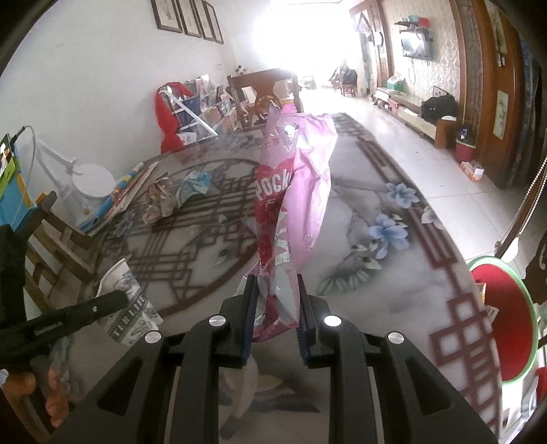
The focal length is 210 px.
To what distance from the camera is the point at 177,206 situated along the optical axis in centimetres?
39.3

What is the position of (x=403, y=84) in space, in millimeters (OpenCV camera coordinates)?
(2146, -2413, 2347)

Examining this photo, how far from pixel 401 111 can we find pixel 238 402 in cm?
338.5

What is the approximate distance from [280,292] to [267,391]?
0.441 feet

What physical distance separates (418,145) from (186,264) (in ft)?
8.536

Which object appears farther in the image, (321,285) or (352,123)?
(352,123)

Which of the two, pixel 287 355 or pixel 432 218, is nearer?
pixel 287 355

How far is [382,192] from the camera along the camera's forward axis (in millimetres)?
302

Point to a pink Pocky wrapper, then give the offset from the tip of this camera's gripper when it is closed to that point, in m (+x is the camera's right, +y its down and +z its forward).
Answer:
(291, 202), offset (0.009, -0.053, -0.005)

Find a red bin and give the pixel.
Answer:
(506, 318)

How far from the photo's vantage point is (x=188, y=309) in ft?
0.755

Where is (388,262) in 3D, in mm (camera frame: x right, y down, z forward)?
(133, 37, 217)

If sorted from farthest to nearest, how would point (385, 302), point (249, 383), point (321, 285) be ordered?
point (321, 285)
point (385, 302)
point (249, 383)

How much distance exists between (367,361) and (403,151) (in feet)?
7.842

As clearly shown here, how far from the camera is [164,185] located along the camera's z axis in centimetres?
36.5

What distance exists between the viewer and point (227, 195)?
1.268 feet

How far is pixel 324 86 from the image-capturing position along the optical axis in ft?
13.858

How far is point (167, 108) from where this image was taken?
0.944 metres

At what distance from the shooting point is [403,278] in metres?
0.197
